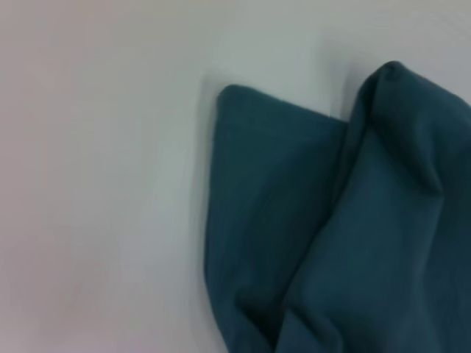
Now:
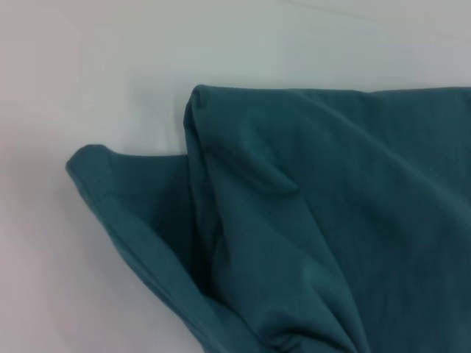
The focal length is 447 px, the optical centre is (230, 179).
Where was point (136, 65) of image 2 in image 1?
[313, 34]
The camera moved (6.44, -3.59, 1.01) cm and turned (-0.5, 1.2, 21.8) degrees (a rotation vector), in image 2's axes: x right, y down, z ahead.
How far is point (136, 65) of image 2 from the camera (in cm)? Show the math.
Same point in image 1: (313, 34)
Lens distortion: small
With the camera's turn undone = (313, 34) rotated by (0.5, -1.2, -21.8) degrees = (243, 11)
Parallax in x = 243 - 136 = 107 px
Pixels from centre = 243 - 230 = 13 px
Depth = (focal length · move right - pixels from centre · move ahead) / parallax = (447 · 6.44 - 13 · 1.01) / 107 = (2878.68 - 13.13) / 107 = 2865.55 / 107 = 26.8 cm
